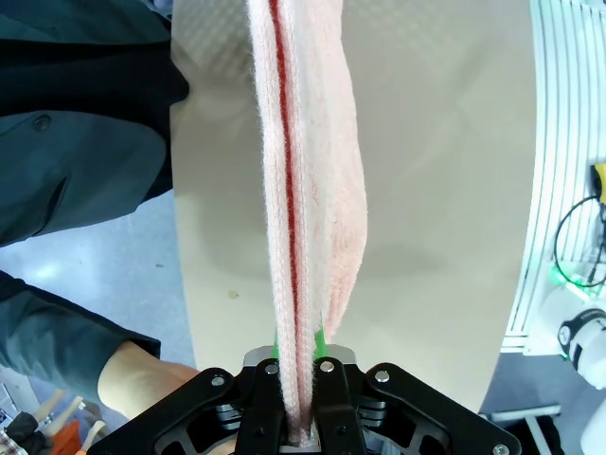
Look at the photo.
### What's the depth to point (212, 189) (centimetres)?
55.3 centimetres, roughly.

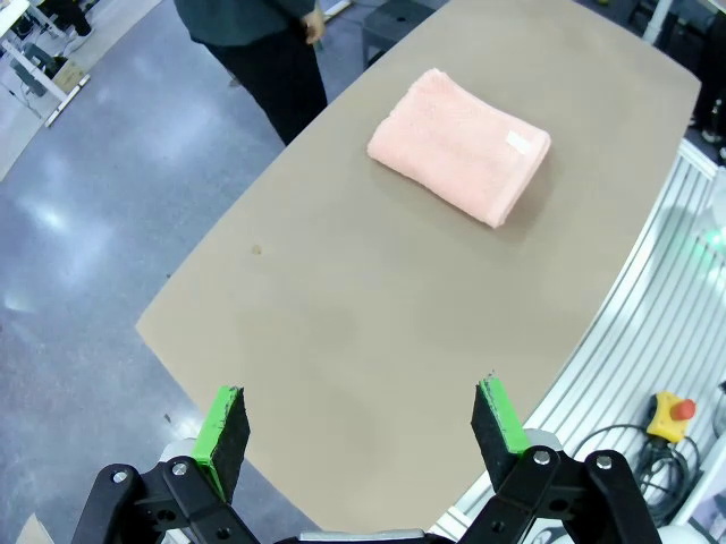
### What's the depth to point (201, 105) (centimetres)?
197.8 centimetres, roughly.

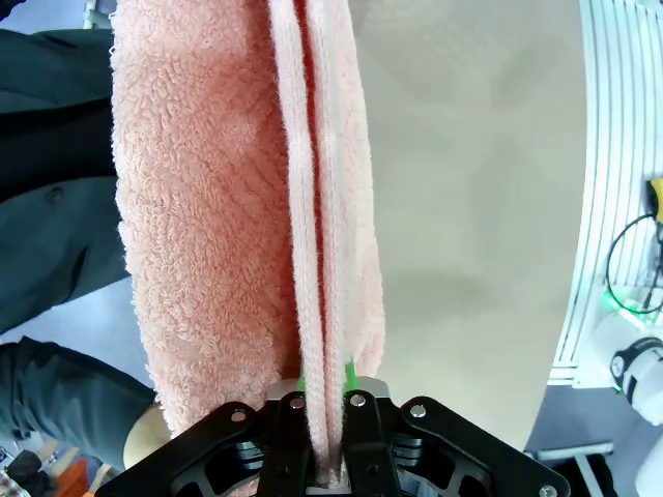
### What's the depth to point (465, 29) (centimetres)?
42.3 centimetres, roughly.

